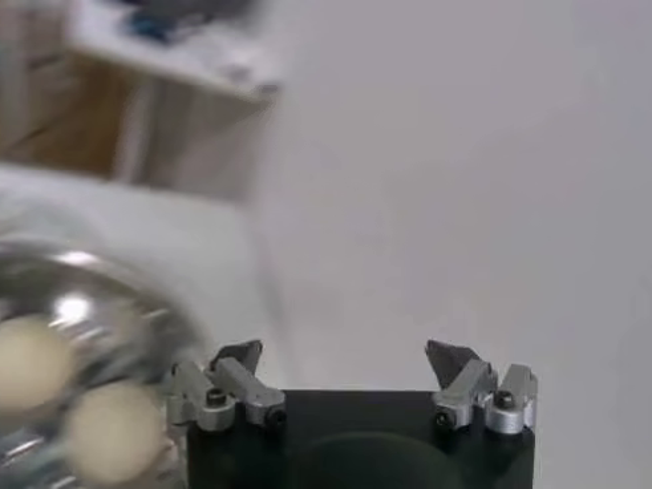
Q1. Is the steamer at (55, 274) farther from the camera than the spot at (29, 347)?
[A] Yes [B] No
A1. A

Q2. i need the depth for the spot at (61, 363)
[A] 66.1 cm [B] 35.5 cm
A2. B

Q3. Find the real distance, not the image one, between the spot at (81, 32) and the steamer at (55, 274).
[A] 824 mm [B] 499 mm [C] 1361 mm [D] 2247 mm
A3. B

